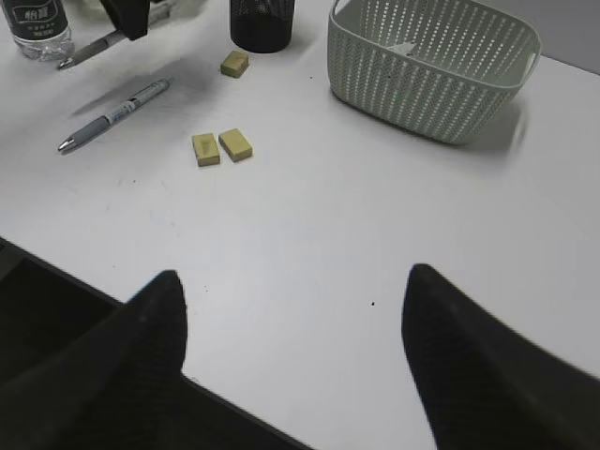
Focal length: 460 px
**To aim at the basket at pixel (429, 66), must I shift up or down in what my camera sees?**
Up

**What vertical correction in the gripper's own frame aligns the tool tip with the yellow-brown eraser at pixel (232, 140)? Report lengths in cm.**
Down 5.5 centimeters

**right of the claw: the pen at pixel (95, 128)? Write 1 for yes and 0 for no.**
0

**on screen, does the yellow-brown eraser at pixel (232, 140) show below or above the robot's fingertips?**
Above

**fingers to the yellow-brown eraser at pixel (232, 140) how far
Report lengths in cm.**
35.7 centimeters

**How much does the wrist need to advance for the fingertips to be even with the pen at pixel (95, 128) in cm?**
34.9 centimeters

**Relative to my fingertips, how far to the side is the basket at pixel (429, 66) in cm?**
Right 12.9 centimeters

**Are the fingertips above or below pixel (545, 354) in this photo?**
Above

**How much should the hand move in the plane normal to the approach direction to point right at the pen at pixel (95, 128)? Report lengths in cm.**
Left 19.1 centimeters, down 4.4 centimeters

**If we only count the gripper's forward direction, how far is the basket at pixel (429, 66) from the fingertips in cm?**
34.2 centimeters

